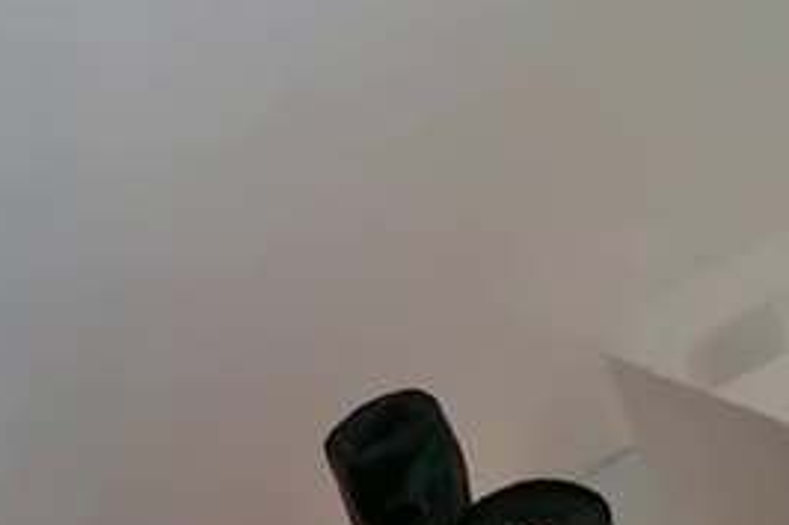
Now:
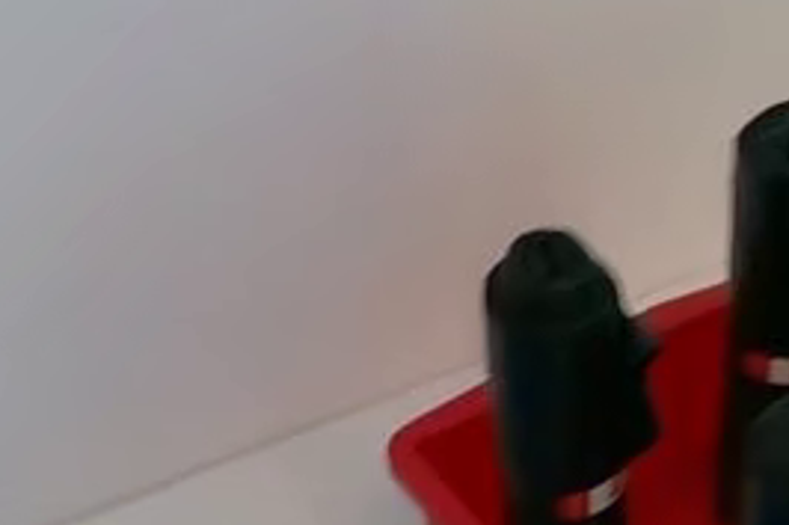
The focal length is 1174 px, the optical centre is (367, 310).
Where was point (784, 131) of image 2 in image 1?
[363, 426]
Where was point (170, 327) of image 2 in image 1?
out of view
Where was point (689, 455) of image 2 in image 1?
out of view
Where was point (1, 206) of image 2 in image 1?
out of view
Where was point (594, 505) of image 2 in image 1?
out of view
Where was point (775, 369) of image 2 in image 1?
out of view
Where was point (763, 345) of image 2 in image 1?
out of view
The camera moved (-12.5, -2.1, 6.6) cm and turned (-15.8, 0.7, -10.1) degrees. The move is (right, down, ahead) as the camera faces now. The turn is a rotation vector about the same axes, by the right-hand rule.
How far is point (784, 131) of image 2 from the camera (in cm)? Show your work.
Match in image 1: (363, 426)
Lens distortion: small
With the camera's turn undone = (363, 426) rotated by (15.8, -0.7, 10.1) degrees = (357, 98)
Disparity in x = 357 − 784 = -427 px
Pixels from centre = 357 − 367 = -10 px
Depth = (focal length × move right − pixels from centre × move ahead) / disparity = (1174 × (-12.5) − (-10) × 6.6) / (-427) = (-14675 − (-66)) / (-427) = -14609 / (-427) = 34.2 cm
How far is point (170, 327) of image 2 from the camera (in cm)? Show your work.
Match in image 1: out of view, so can't triangulate
Estimated depth ≈ 45.7 cm
